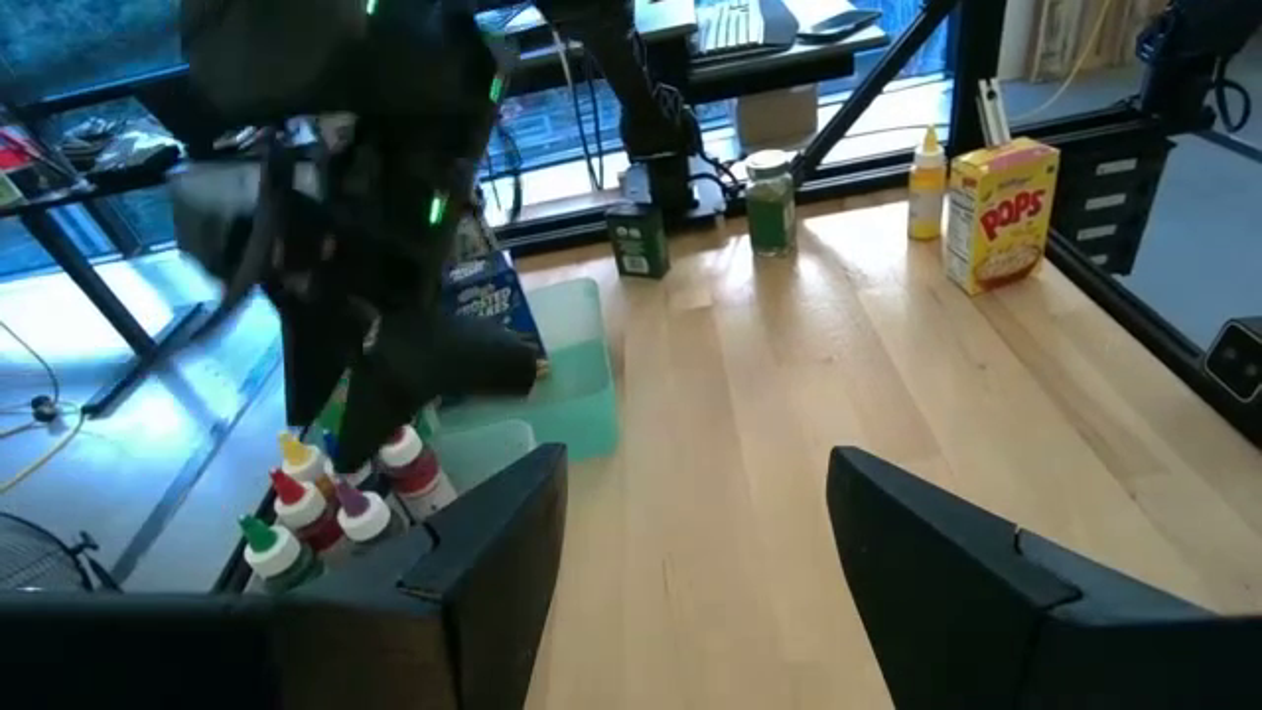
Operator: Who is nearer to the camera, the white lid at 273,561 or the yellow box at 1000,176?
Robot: white lid
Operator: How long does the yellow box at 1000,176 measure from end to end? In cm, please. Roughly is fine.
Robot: 13
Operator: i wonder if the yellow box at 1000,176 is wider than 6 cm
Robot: yes
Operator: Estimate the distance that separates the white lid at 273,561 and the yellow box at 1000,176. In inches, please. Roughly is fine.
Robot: 24
